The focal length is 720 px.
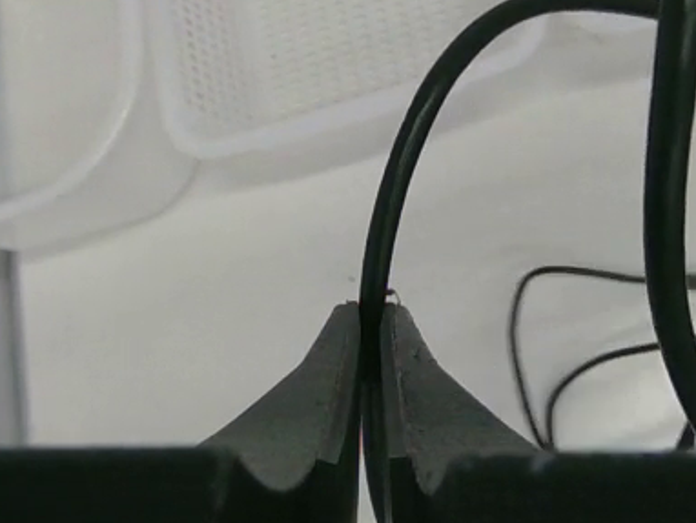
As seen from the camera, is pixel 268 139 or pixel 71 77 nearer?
pixel 268 139

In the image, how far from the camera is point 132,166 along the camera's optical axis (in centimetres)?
49.6

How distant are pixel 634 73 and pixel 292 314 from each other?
314mm

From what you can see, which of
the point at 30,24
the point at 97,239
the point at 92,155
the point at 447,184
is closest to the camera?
the point at 92,155

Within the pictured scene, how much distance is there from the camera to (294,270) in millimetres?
564

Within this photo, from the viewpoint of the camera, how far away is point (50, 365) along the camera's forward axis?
613 mm

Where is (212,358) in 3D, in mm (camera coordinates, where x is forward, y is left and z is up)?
(571, 110, -77)

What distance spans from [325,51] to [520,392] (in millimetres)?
310

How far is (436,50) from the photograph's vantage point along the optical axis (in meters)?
0.56

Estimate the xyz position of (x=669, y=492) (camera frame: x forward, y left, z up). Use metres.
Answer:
(0.032, -0.014, -0.011)

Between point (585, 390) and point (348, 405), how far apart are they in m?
0.43

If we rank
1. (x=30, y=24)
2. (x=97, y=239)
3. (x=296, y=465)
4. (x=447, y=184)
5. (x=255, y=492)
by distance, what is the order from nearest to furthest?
(x=255, y=492), (x=296, y=465), (x=447, y=184), (x=97, y=239), (x=30, y=24)

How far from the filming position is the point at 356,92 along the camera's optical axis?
1.870 feet

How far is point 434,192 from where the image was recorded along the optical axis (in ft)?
1.78

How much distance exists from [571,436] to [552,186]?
0.18 m

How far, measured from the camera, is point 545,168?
520mm

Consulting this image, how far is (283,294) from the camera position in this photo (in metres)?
0.56

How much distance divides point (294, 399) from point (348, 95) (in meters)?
0.50

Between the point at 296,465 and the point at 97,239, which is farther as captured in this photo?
the point at 97,239

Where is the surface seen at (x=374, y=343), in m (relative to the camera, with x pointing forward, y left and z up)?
(0.124, -0.004, -0.014)

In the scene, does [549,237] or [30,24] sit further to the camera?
[30,24]

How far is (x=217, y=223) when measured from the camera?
59.1 cm

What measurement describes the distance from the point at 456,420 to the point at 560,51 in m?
0.50
